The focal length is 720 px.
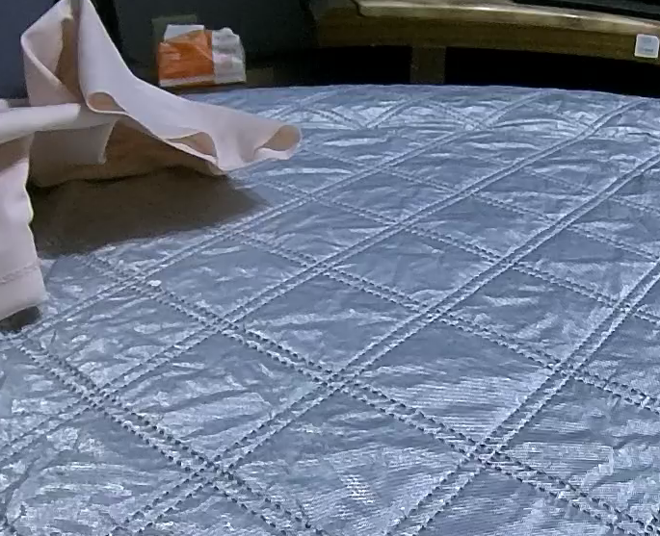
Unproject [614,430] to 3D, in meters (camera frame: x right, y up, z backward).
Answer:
(0.081, -0.044, -0.190)

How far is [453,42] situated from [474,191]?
25.40 inches

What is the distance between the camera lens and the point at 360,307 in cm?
24.8

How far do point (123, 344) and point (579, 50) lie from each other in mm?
887

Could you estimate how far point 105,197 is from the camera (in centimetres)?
34.2

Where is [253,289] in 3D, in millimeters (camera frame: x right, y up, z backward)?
(-28, -7, -261)

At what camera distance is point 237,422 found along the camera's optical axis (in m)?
0.20

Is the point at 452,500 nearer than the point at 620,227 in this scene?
Yes

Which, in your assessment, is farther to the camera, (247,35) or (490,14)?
(247,35)

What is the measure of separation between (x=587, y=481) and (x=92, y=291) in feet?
0.62

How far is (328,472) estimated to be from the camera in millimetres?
178

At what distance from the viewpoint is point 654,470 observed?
175mm

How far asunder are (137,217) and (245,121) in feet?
0.21

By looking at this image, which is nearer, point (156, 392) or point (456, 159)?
point (156, 392)

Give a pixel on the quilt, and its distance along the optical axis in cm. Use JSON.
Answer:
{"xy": [463, 336], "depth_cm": 23.3}

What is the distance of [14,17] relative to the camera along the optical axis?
123.0 cm

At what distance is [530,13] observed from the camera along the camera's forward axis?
91.5 centimetres

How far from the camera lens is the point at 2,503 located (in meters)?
0.17
